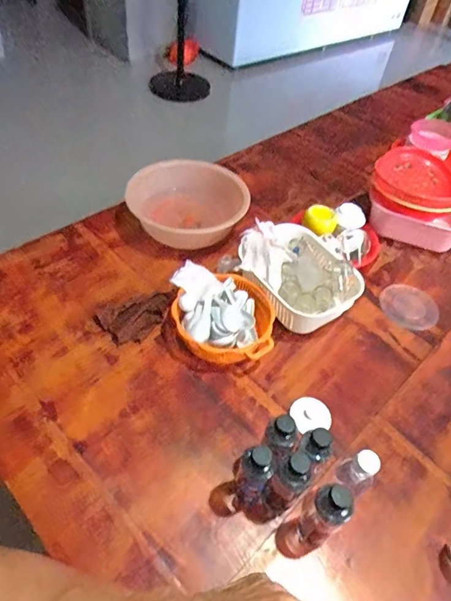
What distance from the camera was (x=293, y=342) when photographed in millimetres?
990

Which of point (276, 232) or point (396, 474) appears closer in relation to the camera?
point (396, 474)

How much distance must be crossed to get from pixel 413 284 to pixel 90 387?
0.87 m

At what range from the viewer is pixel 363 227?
4.027ft

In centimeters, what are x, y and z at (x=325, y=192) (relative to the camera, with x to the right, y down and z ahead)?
(33.0, -35.7, 141.0)

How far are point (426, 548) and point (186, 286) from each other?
0.66 m

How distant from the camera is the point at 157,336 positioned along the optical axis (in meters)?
0.96

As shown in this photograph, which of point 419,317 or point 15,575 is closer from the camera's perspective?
point 15,575

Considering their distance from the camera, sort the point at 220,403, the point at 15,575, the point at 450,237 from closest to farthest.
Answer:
the point at 15,575
the point at 220,403
the point at 450,237

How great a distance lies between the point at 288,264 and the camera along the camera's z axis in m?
1.02

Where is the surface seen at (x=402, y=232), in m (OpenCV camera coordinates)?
(0.510, -0.195, 1.234)

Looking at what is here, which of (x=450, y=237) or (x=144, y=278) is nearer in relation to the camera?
(x=144, y=278)

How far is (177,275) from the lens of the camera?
0.98 metres

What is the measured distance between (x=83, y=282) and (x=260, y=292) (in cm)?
44.5

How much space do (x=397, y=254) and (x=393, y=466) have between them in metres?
0.64

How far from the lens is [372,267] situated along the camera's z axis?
1162 mm

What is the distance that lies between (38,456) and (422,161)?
4.004ft

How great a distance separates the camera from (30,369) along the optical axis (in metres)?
0.88

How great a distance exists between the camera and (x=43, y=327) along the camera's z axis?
0.96 metres

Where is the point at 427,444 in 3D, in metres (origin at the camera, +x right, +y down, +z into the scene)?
(0.391, 0.278, 0.828)

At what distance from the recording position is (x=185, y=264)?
993mm

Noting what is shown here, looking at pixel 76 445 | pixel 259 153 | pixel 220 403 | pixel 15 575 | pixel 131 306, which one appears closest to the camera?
pixel 15 575

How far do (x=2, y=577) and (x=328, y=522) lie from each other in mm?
457
